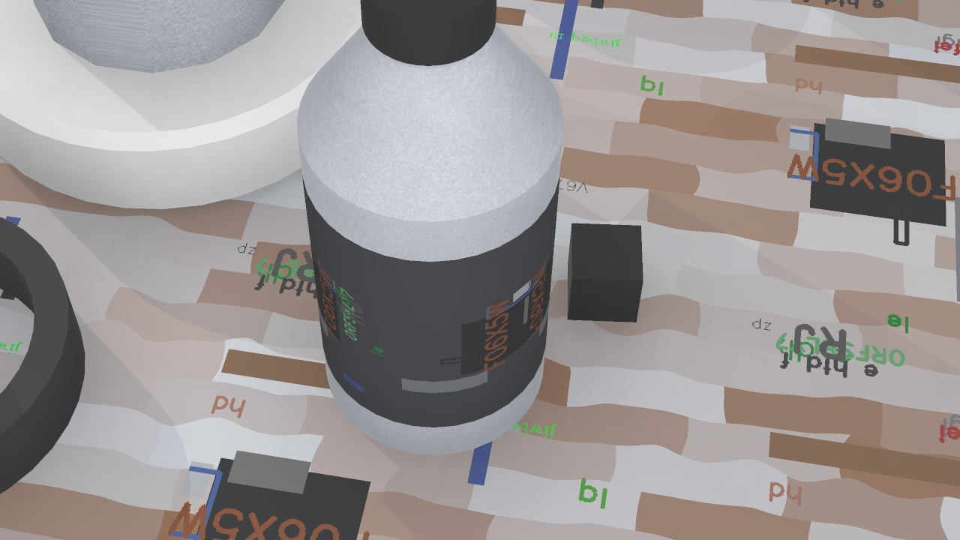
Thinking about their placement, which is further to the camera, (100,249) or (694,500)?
(100,249)

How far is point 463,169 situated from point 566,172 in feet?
0.505

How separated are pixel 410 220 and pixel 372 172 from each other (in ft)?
0.046

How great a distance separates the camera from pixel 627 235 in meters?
0.449

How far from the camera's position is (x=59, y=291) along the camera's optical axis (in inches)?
16.91

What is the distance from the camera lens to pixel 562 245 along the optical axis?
47.3 cm

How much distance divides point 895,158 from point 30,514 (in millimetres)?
291

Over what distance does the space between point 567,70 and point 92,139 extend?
16.3 cm

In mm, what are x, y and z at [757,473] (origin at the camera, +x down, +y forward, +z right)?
(57, 424, 78)

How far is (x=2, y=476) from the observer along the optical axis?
0.413 meters

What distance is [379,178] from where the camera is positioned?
1.123ft

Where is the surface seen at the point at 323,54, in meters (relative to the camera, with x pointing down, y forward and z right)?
(-0.067, 0.473, -0.049)

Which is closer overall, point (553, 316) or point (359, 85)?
point (359, 85)

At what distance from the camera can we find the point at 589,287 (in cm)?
44.2

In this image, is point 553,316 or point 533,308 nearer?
point 533,308

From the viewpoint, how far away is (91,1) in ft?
1.466

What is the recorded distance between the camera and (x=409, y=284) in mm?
363

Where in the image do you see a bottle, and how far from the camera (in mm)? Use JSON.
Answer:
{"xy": [432, 222], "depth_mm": 344}
